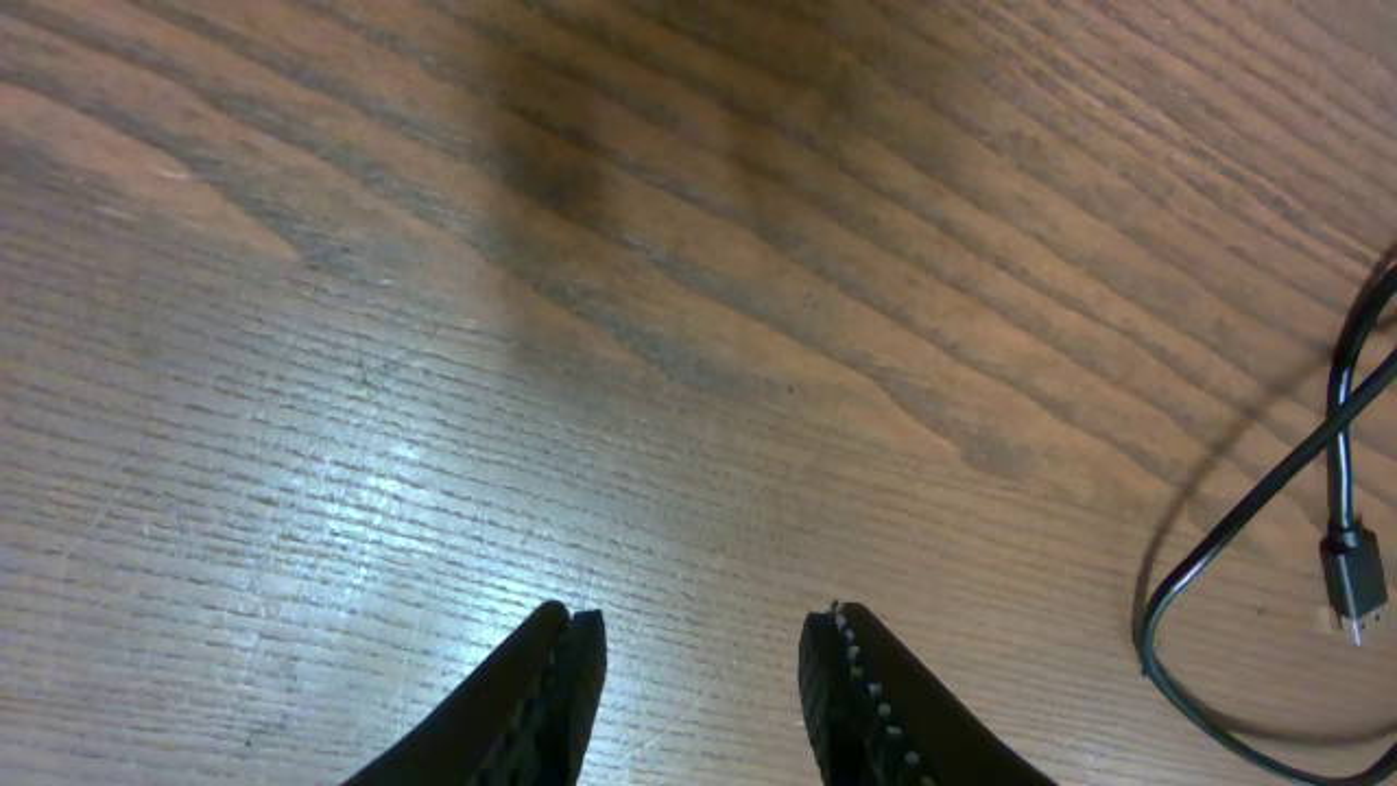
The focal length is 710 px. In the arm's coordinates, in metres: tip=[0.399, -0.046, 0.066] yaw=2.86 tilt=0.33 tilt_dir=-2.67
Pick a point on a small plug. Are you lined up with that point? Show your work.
Small plug: pixel (1350, 557)
Going straight down, the gripper lands at: (621, 464)
Gap right in the image ≈ 0.229 m
Gap up in the image ≈ -0.045 m
Image right, in the arm's axes = (cos(yaw), sin(yaw)) = (cos(2.86), sin(2.86)) = (-0.961, 0.278)
Image up, in the arm's axes = (-sin(yaw), cos(yaw)) = (-0.278, -0.961)
Move = gap right × image right + gap up × image up = 0.229 × (-0.961, 0.278) + (-0.045) × (-0.278, -0.961) = (-0.208, 0.107) m
New position = tip + move = (0.399, -0.046) + (-0.208, 0.107) = (0.191, 0.061) m
Distance to move = √((-0.208)² + 0.107²) = 0.234 m
Lined up (within 0.02 m)? 0.234 ≥ 0.02, so no
